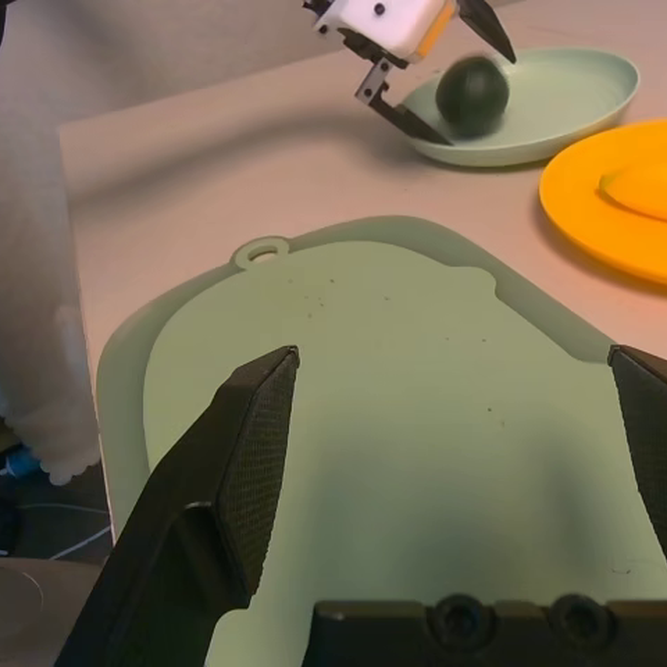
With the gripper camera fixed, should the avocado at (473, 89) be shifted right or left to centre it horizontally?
left

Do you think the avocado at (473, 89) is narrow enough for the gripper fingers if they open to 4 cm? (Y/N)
N

